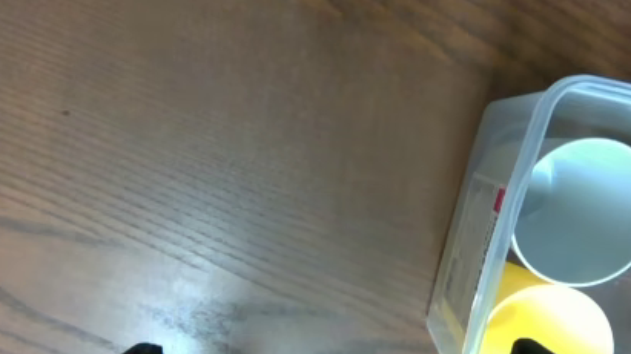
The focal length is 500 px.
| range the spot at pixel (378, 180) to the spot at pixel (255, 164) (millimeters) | 80 |
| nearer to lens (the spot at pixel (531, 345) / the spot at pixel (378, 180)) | spot at pixel (531, 345) |
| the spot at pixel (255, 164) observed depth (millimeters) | 317 |
